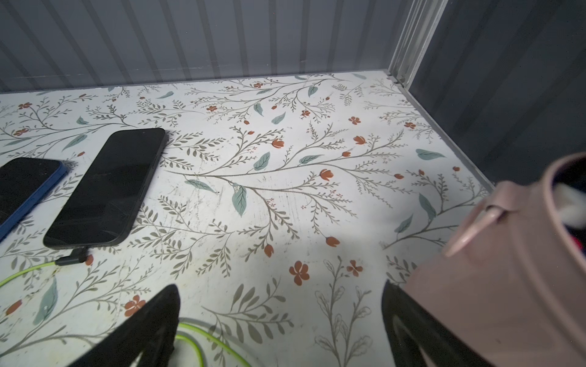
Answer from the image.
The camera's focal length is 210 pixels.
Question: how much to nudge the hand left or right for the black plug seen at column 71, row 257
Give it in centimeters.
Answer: Best guess: 17.9 centimeters to the left.

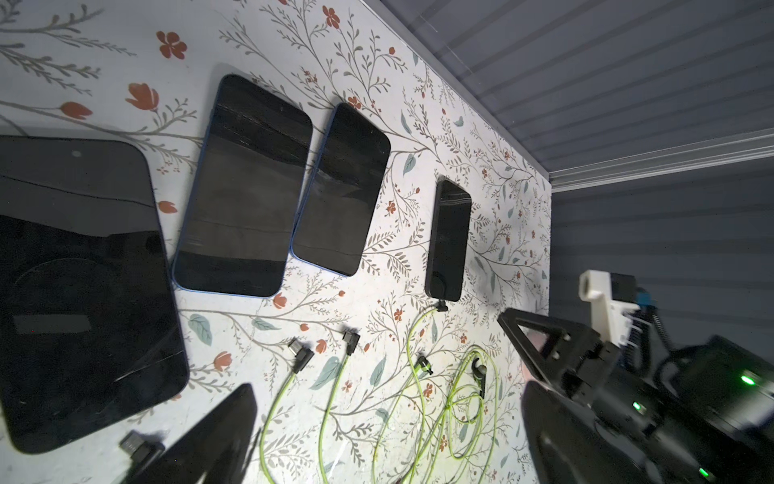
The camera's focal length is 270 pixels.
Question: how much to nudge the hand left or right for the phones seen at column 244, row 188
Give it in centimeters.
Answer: Best guess: 10.3 centimeters to the left.

